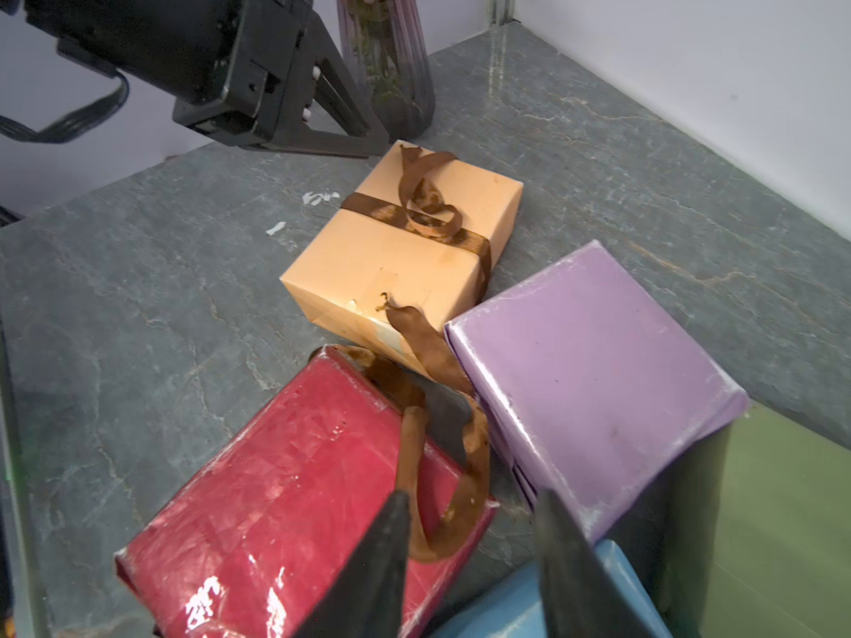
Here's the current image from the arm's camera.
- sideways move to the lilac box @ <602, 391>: 8cm right
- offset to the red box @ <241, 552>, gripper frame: 11cm left / 9cm down / 4cm forward
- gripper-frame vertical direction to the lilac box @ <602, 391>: down
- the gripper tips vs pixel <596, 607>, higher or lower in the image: higher
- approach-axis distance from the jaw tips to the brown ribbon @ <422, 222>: 22cm
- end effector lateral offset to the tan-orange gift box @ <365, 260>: 8cm left
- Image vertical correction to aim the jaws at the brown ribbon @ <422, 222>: up
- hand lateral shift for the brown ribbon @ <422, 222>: 4cm left
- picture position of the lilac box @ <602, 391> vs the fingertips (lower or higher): higher
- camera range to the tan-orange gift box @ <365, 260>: 27cm
